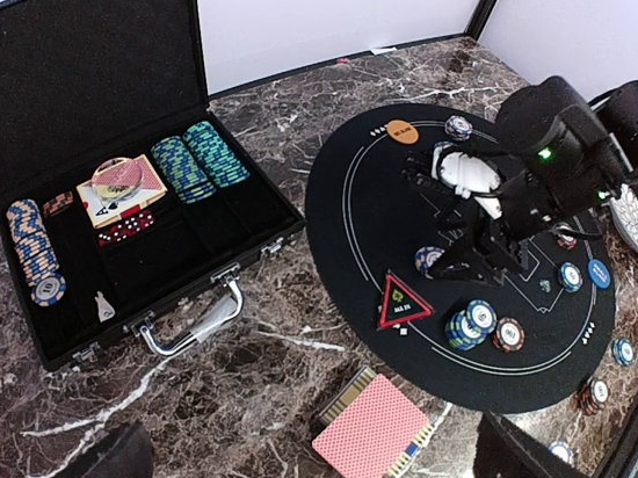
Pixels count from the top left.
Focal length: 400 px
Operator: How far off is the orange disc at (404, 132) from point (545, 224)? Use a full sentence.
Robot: The distance separating point (545, 224) and the orange disc at (404, 132) is roughly 0.301 meters.
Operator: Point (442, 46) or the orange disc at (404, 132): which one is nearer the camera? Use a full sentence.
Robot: In this photo, of point (442, 46) and the orange disc at (404, 132), the one closer to the camera is the orange disc at (404, 132).
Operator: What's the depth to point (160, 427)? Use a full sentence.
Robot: Point (160, 427) lies at roughly 0.085 meters from the camera.
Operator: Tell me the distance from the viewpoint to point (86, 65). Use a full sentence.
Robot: Looking through the camera, point (86, 65) is about 0.340 meters away.
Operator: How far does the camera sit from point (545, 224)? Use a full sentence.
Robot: Point (545, 224) lies at roughly 0.310 meters from the camera.
